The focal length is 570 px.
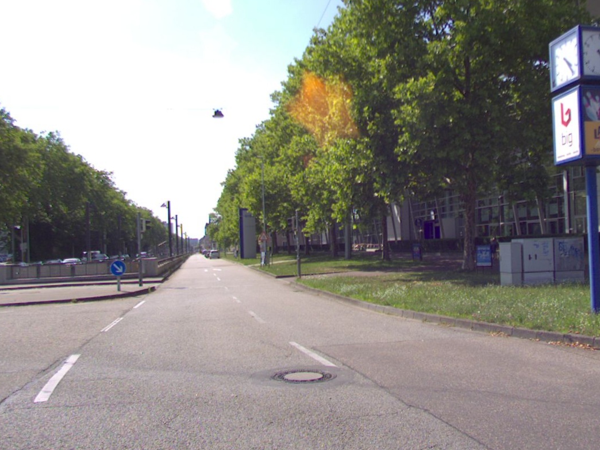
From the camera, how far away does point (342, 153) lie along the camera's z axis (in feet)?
77.6

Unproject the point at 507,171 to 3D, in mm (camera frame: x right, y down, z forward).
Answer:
(7738, -1942, 20634)

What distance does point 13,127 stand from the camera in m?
50.7

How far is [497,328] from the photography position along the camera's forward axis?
387 inches

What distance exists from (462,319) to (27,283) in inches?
1108

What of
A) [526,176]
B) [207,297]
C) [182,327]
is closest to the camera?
[182,327]

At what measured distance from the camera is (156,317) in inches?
596

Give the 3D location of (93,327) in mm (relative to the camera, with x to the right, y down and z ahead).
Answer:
(-4391, 2157, 12933)

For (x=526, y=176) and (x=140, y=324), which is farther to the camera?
(x=526, y=176)

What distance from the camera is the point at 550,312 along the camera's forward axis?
429 inches

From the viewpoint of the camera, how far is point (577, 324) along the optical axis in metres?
8.97

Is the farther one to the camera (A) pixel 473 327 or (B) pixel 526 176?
(B) pixel 526 176

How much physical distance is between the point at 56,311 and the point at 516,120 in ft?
62.0

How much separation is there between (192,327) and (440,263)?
2883 cm

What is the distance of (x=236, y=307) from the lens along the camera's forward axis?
17707 millimetres

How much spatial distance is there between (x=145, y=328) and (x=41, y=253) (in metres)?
78.6

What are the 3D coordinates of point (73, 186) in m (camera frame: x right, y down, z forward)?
(-29.99, -5.04, 80.75)

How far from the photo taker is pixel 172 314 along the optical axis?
16.0 m

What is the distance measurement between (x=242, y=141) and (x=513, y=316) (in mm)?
68386

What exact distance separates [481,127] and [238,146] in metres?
58.3

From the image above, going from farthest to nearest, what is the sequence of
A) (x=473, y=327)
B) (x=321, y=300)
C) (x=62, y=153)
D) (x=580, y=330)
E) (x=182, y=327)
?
(x=62, y=153) → (x=321, y=300) → (x=182, y=327) → (x=473, y=327) → (x=580, y=330)

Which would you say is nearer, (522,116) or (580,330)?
(580,330)

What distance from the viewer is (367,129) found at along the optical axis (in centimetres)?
2051
